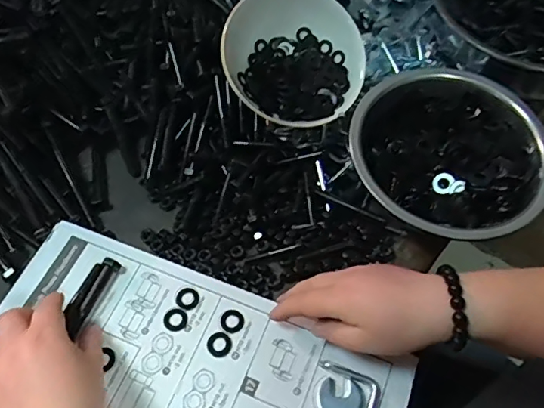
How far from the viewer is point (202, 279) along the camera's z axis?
436mm

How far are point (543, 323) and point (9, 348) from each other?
0.353 m

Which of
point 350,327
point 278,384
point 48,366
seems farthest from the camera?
point 278,384

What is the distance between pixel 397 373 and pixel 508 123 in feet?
0.860

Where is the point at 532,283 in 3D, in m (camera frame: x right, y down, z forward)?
(0.178, 0.055, 0.347)

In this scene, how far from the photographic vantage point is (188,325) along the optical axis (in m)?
0.417

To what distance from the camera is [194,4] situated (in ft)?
1.627

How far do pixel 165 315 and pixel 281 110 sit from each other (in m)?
0.212

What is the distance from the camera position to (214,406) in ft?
1.264

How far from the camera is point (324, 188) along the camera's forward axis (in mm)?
488

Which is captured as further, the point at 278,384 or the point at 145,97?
the point at 145,97

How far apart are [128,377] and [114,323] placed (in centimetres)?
4.8

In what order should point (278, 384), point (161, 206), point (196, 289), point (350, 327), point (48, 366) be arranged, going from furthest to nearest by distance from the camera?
point (161, 206), point (196, 289), point (278, 384), point (350, 327), point (48, 366)

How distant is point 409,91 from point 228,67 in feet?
0.593

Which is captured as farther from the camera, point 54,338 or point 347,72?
point 347,72

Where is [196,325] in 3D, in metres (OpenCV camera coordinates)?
(-0.063, 0.100, 0.417)

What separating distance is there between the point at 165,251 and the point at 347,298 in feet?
0.602

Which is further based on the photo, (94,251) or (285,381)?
(94,251)

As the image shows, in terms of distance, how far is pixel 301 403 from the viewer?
386mm

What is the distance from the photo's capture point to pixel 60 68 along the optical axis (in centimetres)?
50.9

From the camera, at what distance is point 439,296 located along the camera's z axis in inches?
13.45

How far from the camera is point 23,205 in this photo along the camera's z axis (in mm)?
463

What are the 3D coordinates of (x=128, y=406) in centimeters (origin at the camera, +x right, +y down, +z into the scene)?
(-10.9, 15.4, 38.3)
